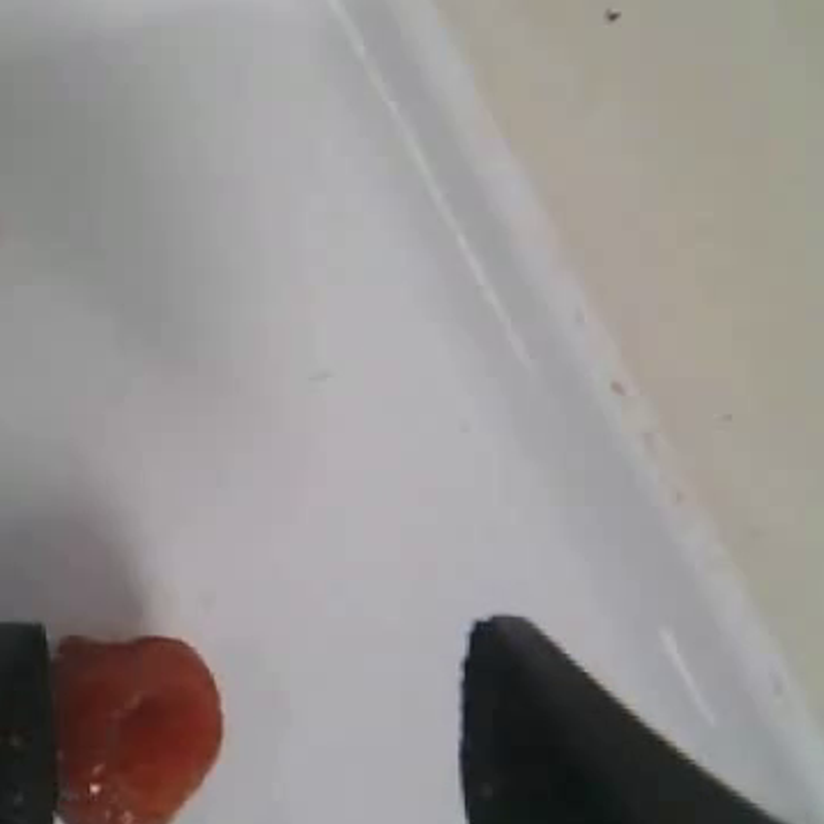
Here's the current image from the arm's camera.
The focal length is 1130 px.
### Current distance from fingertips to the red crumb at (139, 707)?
2 cm

